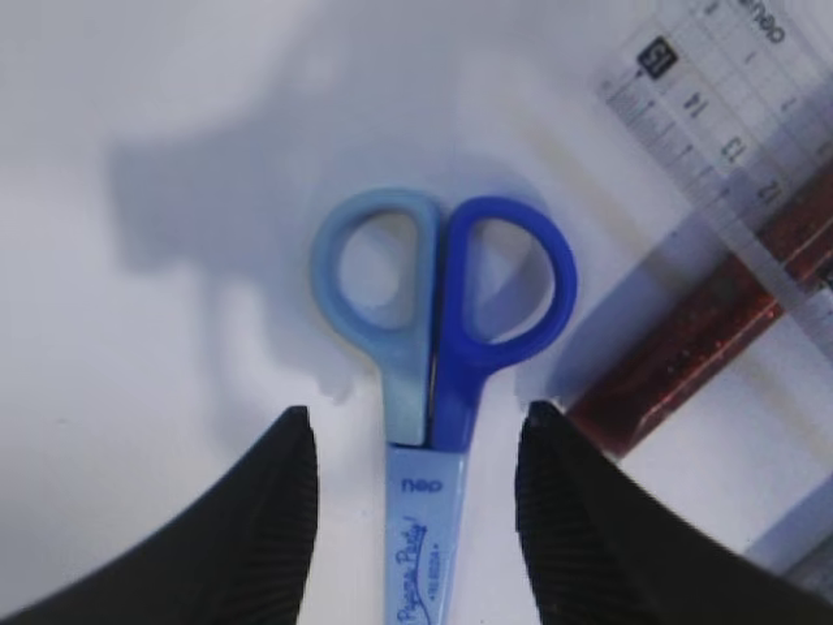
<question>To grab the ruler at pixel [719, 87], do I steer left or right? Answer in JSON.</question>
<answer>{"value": "right"}</answer>
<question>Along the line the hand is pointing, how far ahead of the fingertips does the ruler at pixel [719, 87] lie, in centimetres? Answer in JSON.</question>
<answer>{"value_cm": 1.1}</answer>
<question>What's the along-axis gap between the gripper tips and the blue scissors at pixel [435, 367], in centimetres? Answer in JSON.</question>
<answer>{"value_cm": 1.5}</answer>
